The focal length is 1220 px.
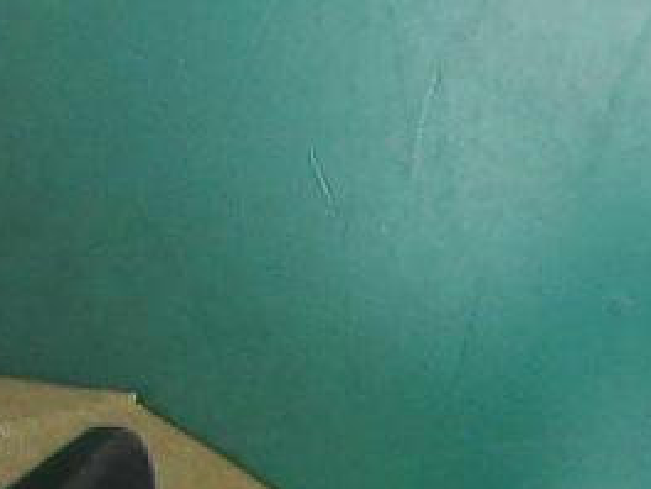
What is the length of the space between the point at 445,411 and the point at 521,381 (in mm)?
19

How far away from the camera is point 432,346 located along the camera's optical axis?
28.0 centimetres

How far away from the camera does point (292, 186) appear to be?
288mm

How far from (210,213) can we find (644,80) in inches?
4.17

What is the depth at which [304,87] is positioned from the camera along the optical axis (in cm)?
28.6

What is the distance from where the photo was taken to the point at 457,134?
0.28 meters

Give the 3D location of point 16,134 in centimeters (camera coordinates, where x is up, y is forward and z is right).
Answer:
(2.7, 30.6, -7.3)

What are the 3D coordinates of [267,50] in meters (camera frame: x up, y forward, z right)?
(0.045, 0.288, -0.013)

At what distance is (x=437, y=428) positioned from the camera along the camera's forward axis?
0.922 feet

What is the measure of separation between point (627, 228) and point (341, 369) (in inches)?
2.92

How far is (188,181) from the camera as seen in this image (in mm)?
295

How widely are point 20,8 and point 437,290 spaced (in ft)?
0.40

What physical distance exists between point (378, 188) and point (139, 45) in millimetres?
67

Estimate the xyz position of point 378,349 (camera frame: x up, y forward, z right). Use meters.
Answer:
(-0.024, 0.284, 0.012)

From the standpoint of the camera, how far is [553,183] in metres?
0.27

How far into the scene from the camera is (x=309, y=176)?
0.29 m

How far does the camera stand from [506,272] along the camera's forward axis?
275mm

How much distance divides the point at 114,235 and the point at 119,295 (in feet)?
0.05
